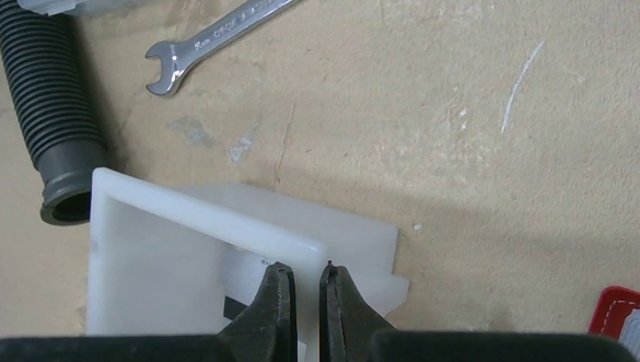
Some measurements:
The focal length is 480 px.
- Less than 5 in between the lens and the spot at pixel (525, 183)? Return a boolean.
= false
- From this vantage point, how far off is the spot at pixel (286, 288)? Report lengths in inches.
= 4.6
- In the actual world, the spot at pixel (492, 308) is how far from the spot at pixel (200, 324)? Report lengths in inches.
= 5.9
- Give an estimate of the distance between the spot at pixel (538, 209) and the spot at pixel (525, 183). Report lengths in inches.
= 0.4
- Give an estimate of the distance between the spot at pixel (286, 288) and the spot at pixel (540, 82). Report lengths in inches.
= 5.0
- What depth would a depth sensor at the camera report for the spot at pixel (492, 308)? Report lengths in inches.
= 7.5
- Distance of the spot at pixel (200, 324) from camera < 8 in? Return a boolean.
= false
